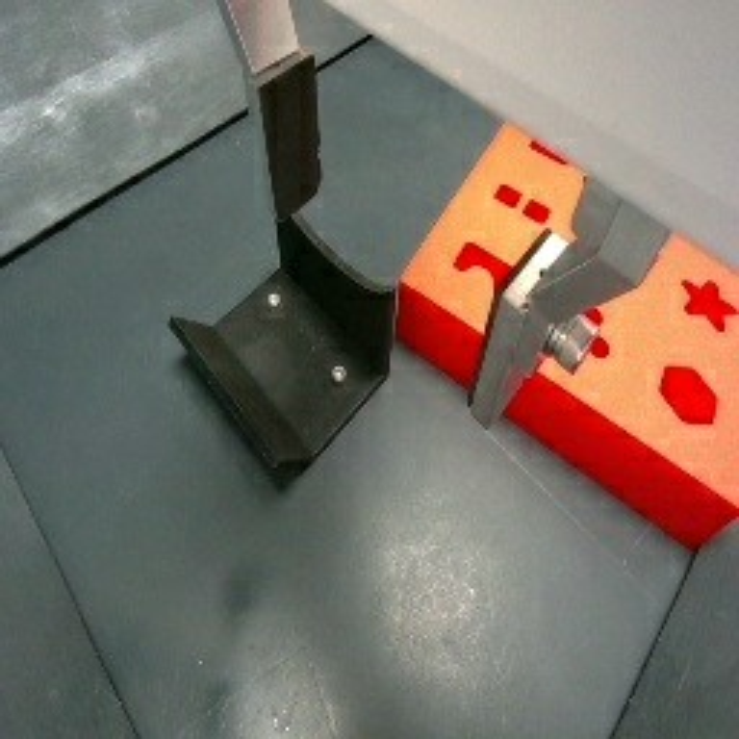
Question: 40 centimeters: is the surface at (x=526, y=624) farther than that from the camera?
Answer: No

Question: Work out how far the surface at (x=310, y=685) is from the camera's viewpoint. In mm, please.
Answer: About 251 millimeters from the camera.

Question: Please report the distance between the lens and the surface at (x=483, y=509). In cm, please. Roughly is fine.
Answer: It's roughly 30 centimeters from the lens.

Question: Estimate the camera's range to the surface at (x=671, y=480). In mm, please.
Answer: The surface at (x=671, y=480) sits about 270 millimeters away.

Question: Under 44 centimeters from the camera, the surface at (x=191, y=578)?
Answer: Yes

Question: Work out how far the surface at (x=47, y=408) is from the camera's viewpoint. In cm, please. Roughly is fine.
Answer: It's 33 centimeters away.

